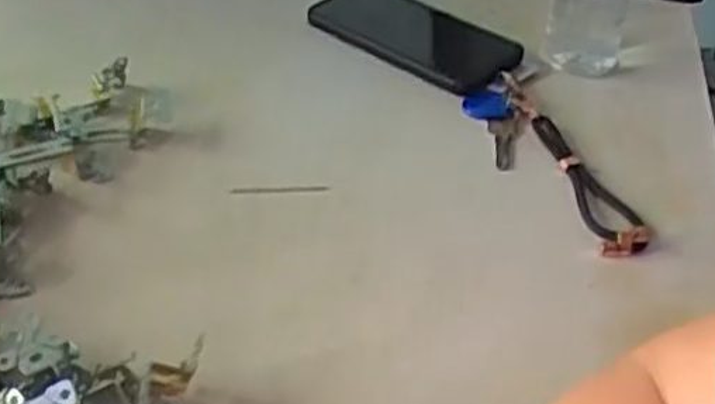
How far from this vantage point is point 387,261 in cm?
54.6

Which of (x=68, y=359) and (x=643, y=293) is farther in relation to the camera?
(x=643, y=293)

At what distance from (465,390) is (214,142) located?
25.6 cm

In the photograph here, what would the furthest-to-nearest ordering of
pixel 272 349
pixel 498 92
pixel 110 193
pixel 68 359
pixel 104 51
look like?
1. pixel 104 51
2. pixel 498 92
3. pixel 110 193
4. pixel 272 349
5. pixel 68 359

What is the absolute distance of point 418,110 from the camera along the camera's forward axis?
0.684 m

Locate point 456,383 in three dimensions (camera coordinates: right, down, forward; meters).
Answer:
(0.049, 0.090, 0.459)

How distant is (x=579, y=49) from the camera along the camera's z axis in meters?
0.709

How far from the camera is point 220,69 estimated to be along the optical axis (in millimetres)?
714

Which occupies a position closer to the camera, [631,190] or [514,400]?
[514,400]

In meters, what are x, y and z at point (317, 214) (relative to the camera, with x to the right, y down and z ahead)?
(-0.025, 0.008, 0.576)

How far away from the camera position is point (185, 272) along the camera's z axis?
0.515 metres

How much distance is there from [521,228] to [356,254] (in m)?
0.102

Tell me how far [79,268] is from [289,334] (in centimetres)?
12.8

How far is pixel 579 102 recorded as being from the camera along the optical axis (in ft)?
2.236

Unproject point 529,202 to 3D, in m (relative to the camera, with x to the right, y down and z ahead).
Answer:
(0.110, 0.000, 0.589)

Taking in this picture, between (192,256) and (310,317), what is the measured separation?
0.255 ft

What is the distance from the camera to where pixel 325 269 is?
533 mm

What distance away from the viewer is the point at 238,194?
58.1 centimetres

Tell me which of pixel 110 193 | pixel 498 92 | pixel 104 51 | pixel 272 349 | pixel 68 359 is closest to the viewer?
pixel 68 359

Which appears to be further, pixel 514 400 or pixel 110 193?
pixel 110 193

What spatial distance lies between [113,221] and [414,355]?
19.7 cm

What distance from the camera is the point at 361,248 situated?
550 mm

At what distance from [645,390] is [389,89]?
0.394 meters
